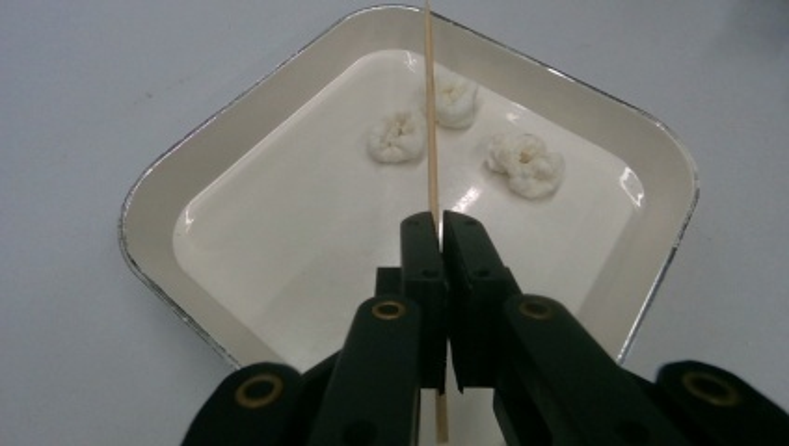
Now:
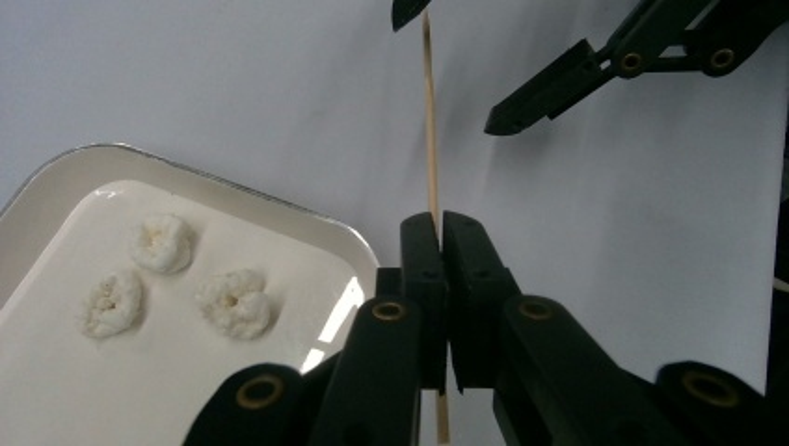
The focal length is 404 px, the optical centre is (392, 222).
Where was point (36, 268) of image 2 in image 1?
[320, 96]
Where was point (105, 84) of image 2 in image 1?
out of view
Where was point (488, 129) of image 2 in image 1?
moved
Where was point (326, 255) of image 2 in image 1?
[604, 150]
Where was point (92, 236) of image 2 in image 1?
[373, 85]
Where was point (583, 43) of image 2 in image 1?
moved
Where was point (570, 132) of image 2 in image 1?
out of view
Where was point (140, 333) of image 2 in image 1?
[419, 169]
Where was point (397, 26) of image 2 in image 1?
out of view
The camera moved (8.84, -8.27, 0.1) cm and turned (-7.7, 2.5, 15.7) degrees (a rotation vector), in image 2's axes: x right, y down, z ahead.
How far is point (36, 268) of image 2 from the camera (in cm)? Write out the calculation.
Match in image 1: (320, 96)
Lens distortion: small
Corrected for the turn = (320, 96) rotated by (7.7, -2.5, -15.7) degrees = (257, 61)
Shift in x = 257 - 36 = 221 px
Pixels from centre = 257 - 392 = -135 px
Depth = (focal length × move right - pixels from centre × move ahead) / shift = (404 × 8.84 - (-135) × 0.1) / 221 = (3571.36 - (-13.5)) / 221 = 3584.86 / 221 = 16.2 cm
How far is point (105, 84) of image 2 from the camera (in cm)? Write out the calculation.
Match in image 1: out of view, so can't triangulate
Depth ≈ 19.6 cm
